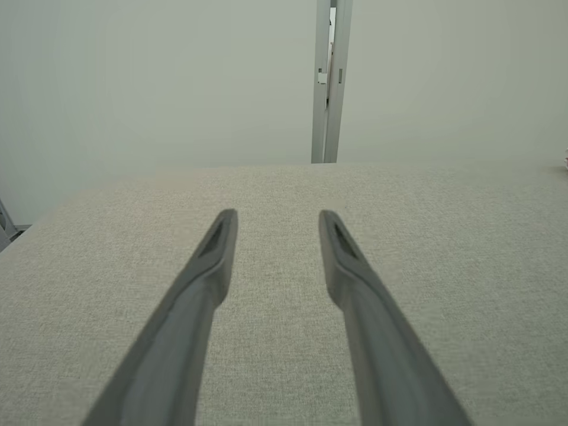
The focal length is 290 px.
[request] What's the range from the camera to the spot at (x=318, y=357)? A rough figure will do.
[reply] About 22 cm
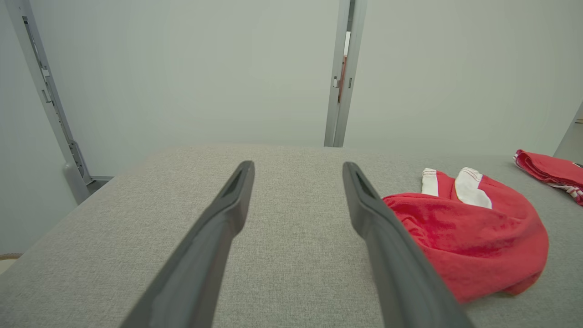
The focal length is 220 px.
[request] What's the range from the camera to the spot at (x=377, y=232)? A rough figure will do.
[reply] About 7 cm
